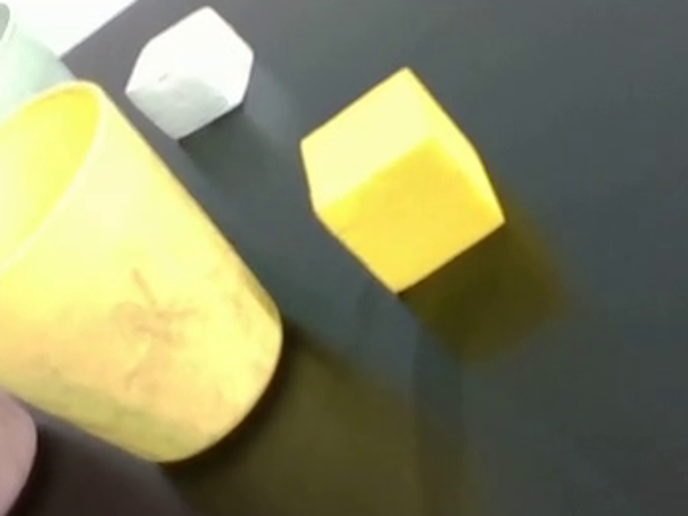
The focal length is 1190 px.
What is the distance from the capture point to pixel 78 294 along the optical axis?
28.0 cm

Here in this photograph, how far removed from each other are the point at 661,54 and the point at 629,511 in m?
0.13

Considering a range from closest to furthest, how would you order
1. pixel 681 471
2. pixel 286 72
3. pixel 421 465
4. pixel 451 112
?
pixel 681 471 → pixel 421 465 → pixel 451 112 → pixel 286 72

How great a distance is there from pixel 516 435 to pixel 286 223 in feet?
0.46

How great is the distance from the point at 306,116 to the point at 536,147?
4.53 inches

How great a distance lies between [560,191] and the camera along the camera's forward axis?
1.001ft

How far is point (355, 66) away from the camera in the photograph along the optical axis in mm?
416

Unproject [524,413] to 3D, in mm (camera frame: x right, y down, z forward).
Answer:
(40, 35, 265)

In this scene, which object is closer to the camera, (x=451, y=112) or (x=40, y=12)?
(x=451, y=112)

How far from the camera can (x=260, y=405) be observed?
1.070 feet

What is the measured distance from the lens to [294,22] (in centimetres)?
47.0

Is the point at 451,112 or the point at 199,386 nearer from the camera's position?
the point at 199,386

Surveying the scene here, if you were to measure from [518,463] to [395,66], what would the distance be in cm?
18.0

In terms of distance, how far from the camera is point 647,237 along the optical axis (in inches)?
10.88

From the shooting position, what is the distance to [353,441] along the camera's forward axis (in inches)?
11.56

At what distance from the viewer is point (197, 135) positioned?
0.46 m

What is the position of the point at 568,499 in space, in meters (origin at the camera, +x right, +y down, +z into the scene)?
(0.046, 0.049, 0.243)

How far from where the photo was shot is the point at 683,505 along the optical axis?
0.23 meters

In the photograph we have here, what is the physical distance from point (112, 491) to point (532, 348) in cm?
13.7

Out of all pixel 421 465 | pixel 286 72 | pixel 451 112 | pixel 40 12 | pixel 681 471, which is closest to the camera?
pixel 681 471

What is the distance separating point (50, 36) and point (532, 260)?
396mm

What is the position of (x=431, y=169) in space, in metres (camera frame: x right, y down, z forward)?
(0.022, -0.022, 0.296)
